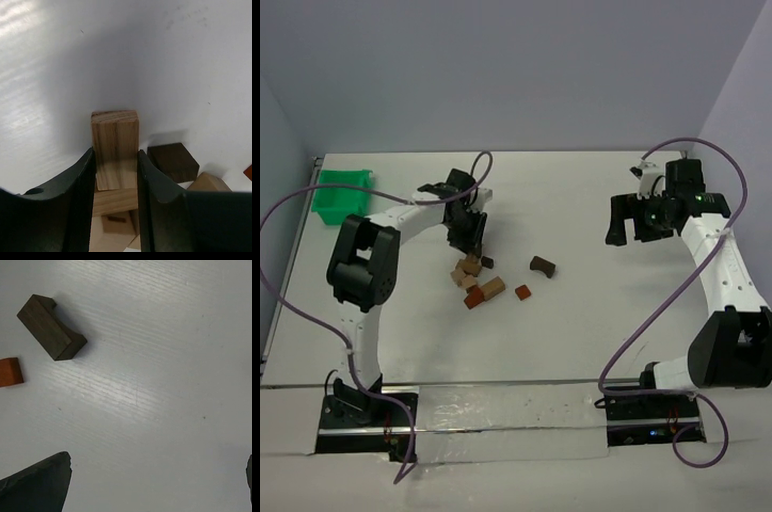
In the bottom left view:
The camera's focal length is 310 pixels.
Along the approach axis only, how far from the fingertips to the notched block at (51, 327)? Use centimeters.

To be level with the notched block at (51, 327), the gripper must still advance 17.7 centimetres.

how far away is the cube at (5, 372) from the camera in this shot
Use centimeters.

The depth of the cube at (5, 372) is 33.7 centimetres.

